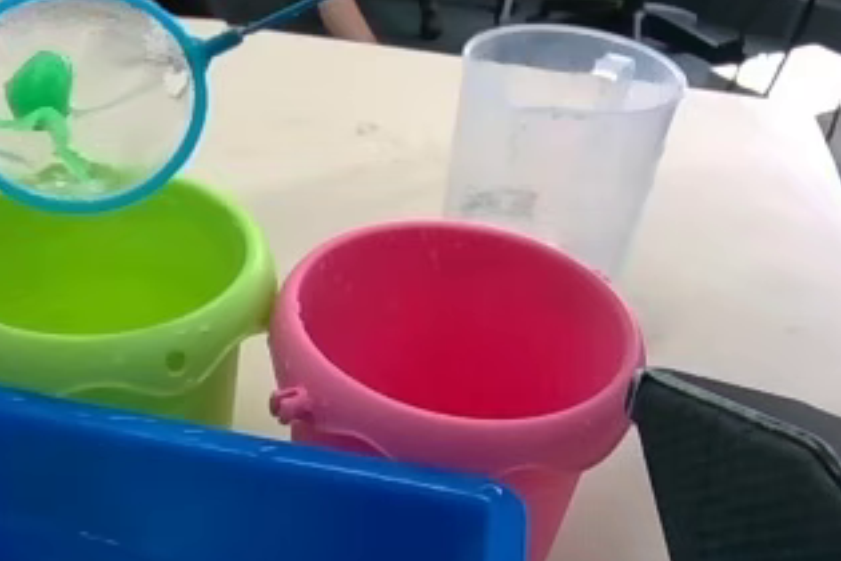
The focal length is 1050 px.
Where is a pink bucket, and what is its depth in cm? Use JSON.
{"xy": [444, 345], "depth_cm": 33.9}
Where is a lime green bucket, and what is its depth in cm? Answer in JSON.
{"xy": [142, 335], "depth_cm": 27.8}
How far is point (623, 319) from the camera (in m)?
0.291
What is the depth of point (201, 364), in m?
0.284
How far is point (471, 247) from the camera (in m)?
0.328
